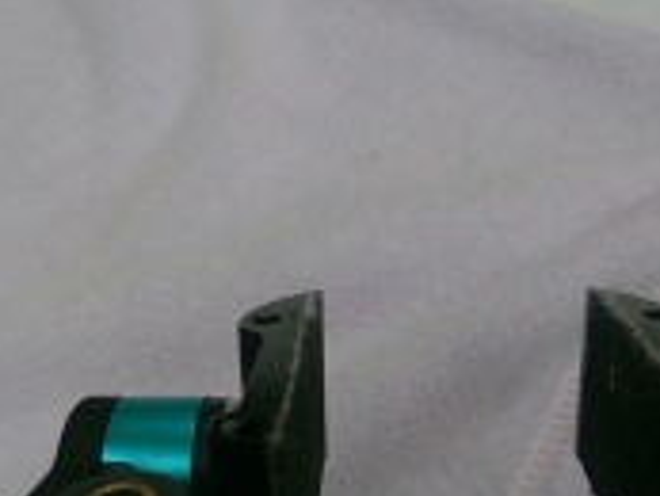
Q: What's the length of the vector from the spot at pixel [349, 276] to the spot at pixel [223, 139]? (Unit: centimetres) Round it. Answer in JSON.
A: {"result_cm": 6}
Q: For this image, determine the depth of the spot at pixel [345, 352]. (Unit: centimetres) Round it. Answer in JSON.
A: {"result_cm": 18}
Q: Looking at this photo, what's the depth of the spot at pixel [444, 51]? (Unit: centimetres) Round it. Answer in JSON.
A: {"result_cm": 23}
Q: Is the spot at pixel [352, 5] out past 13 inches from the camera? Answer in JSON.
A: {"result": false}
